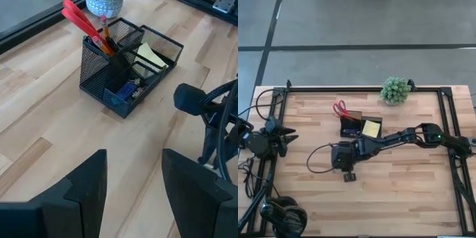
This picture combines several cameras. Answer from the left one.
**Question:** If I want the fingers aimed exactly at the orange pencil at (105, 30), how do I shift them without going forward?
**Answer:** left: 0.027 meters, then up: 0.074 meters

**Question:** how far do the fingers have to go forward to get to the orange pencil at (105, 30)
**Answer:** about 0.256 meters

